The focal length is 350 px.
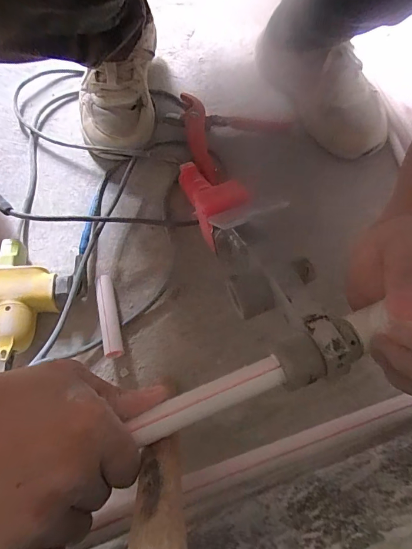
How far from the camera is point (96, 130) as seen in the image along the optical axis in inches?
19.44

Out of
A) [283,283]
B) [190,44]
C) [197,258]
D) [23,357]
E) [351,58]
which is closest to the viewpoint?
[283,283]

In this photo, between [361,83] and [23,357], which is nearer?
[23,357]

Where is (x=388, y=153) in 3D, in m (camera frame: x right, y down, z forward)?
(0.269, -0.178, 0.511)

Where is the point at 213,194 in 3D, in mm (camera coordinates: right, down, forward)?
(8, -83, 358)

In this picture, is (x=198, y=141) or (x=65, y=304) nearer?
(x=65, y=304)

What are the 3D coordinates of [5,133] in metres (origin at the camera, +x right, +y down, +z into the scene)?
(-0.308, -0.217, 0.536)

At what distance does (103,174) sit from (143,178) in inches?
2.29

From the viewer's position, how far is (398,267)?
18.3 centimetres

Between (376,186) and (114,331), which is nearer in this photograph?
(114,331)

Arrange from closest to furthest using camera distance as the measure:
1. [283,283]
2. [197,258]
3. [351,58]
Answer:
[283,283] < [197,258] < [351,58]

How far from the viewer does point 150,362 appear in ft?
1.267

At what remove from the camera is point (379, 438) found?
0.917 feet

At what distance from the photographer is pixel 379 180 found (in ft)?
1.652

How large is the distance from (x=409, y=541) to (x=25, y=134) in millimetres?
625

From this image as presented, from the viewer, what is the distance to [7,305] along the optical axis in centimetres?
37.0

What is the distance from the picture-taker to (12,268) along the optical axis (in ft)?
1.287

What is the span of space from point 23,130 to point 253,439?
540 millimetres

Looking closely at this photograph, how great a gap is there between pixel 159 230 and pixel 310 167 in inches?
9.60

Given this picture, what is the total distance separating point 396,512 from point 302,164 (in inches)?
18.11

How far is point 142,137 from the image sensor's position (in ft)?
1.664

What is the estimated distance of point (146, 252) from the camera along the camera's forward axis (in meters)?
0.453

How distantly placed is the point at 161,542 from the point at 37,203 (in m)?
0.455
